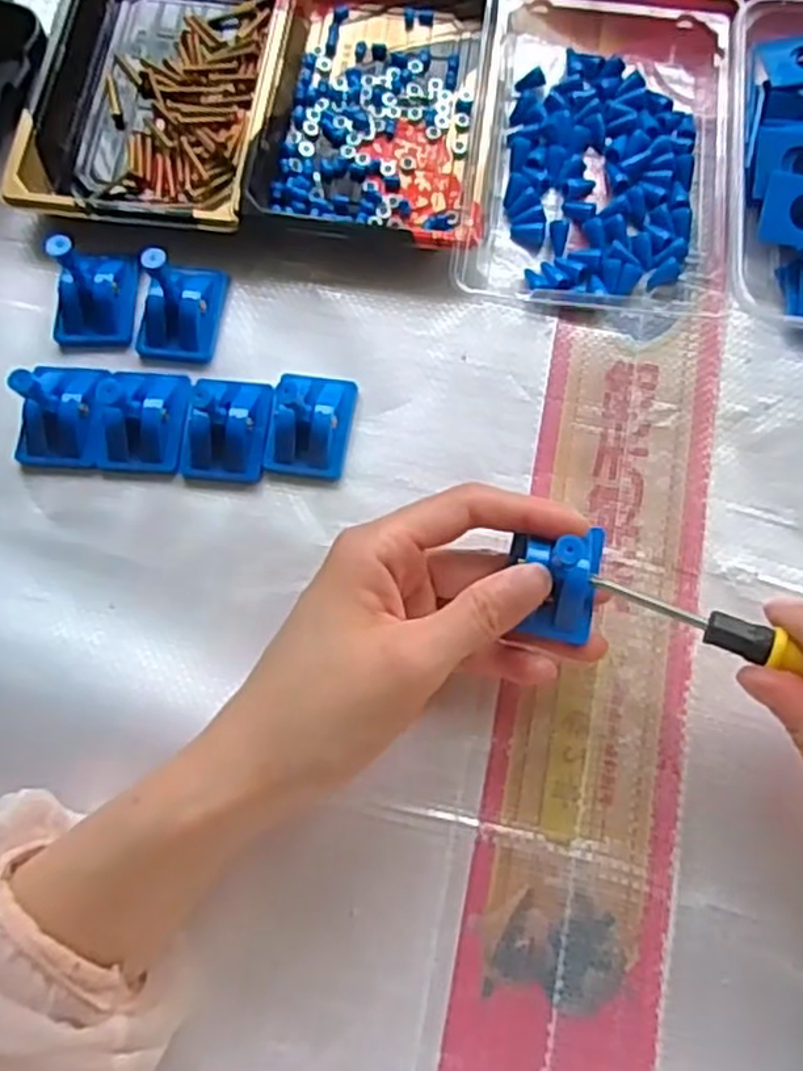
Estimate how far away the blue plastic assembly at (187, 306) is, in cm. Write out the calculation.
Edge pixels: (162, 249), (162, 362)
Real size ≈ 4.9 cm
Size in pixels = 362 − 249 = 113 px
Focal length ≈ 860 px
Depth = focal length × real size / size in pixels = 860 × 4.9 / 113 = 37.3 cm
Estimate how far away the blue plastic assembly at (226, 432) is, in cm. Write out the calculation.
Edge pixels: (233, 381), (221, 484)
Real size ≈ 4.4 cm
Size in pixels = √((233 − 221)² + (484 − 381)²) = 104 px
Depth = focal length × real size / size in pixels = 860 × 4.4 / 104 = 36.4 cm
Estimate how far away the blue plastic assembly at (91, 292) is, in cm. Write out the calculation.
Edge pixels: (66, 236), (66, 351)
Real size ≈ 4.9 cm
Size in pixels = 351 − 236 = 115 px
Depth = focal length × real size / size in pixels = 860 × 4.9 / 115 = 36.6 cm
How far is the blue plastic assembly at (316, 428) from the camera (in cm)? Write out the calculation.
Edge pixels: (319, 377), (307, 480)
Real size ≈ 4.4 cm
Size in pixels = √((319 − 307)² + (480 − 377)²) = 104 px
Depth = focal length × real size / size in pixels = 860 × 4.4 / 104 = 36.4 cm
